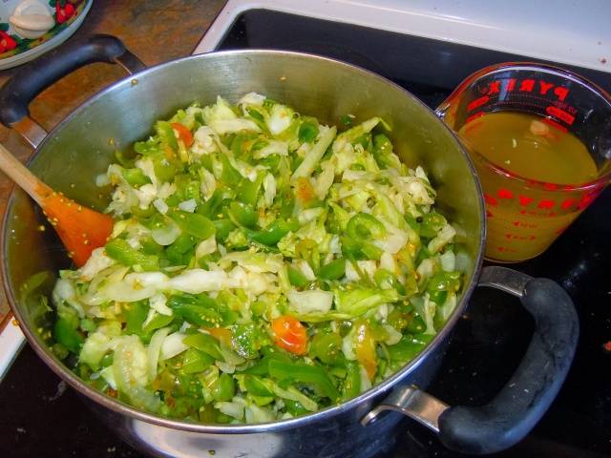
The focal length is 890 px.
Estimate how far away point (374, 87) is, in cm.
60.7
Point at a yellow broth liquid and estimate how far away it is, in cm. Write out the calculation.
Position in the image: (529, 161)
Endpoints: (519, 114), (535, 255)
Size in the image = √((535 − 519)² + (255 − 114)²) = 142 px
Physical size ≈ 9.6 cm
Distance from the camera = focal length × physical size / size in the image = 890 × 9.6 / 142 = 60.2 cm
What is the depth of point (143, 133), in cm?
65.2
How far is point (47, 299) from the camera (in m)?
0.575
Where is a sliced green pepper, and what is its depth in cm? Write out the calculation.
Position in the image: (305, 376)
Endpoints: (269, 363), (338, 392)
Size in the image = √((338 − 269)² + (392 − 363)²) = 75 px
Physical size ≈ 4.3 cm
Distance from the camera = focal length × physical size / size in the image = 890 × 4.3 / 75 = 51.0 cm
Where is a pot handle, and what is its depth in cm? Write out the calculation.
Position in the image: (521, 383)
Endpoints: (443, 442), (571, 301)
Size in the image = √((571 − 443)² + (442 − 301)²) = 190 px
Physical size ≈ 10.2 cm
Distance from the camera = focal length × physical size / size in the image = 890 × 10.2 / 190 = 47.8 cm
